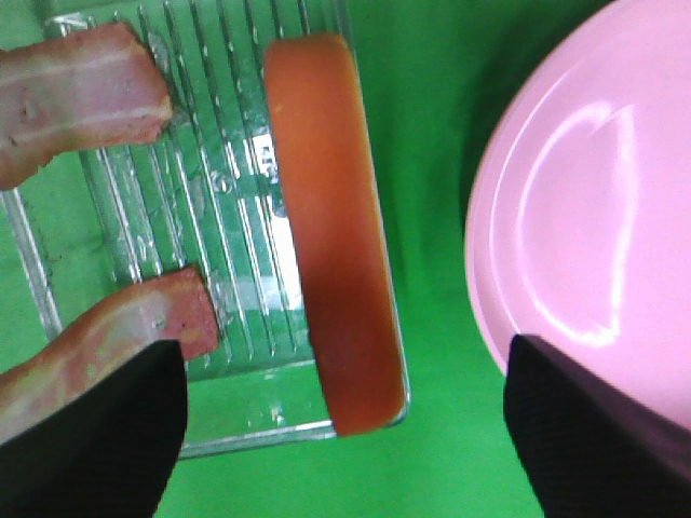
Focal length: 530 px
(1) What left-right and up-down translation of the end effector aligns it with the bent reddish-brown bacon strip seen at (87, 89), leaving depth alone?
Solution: Shift it 0.106 m left and 0.050 m up.
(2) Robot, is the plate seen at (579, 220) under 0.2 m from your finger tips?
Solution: Yes.
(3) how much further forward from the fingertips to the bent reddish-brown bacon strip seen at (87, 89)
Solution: 0.135 m more.
